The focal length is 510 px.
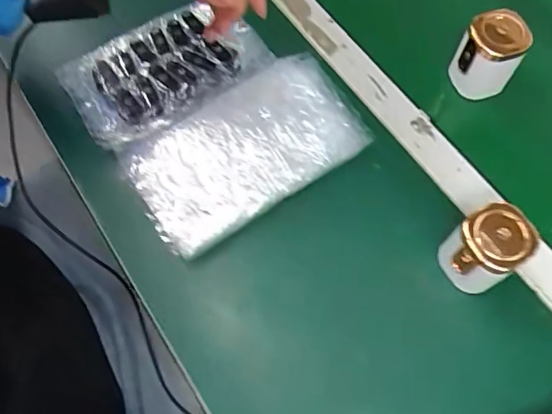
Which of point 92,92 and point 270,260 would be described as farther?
point 92,92

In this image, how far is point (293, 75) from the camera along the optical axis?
1.720 feet

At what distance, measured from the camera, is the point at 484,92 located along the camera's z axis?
1.750ft

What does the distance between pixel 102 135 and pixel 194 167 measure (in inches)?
4.21

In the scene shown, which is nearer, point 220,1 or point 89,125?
point 220,1

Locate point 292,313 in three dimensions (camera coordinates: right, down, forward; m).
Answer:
(0.016, 0.102, 0.485)

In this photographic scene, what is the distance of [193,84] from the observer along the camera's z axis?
0.54 meters

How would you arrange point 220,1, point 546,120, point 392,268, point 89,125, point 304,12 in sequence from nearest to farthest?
1. point 220,1
2. point 392,268
3. point 89,125
4. point 304,12
5. point 546,120

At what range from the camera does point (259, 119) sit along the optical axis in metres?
0.51

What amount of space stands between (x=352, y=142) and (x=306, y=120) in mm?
52

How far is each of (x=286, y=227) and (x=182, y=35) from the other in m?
0.26

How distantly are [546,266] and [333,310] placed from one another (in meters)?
0.19

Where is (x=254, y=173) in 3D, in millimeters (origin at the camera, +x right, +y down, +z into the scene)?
(-21, -31, 481)

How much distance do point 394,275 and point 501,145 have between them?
38.0 cm

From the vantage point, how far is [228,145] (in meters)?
0.50

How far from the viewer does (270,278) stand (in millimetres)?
483

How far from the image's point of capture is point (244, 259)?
48.4 centimetres

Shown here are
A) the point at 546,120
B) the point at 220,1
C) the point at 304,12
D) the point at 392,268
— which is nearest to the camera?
the point at 220,1

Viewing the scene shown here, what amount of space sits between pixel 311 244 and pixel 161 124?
0.646ft

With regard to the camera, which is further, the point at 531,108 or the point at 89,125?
the point at 531,108

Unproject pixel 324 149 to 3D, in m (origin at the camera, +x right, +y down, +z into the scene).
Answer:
(0.047, -0.055, 0.491)

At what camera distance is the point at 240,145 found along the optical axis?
497mm

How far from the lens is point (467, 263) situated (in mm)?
422
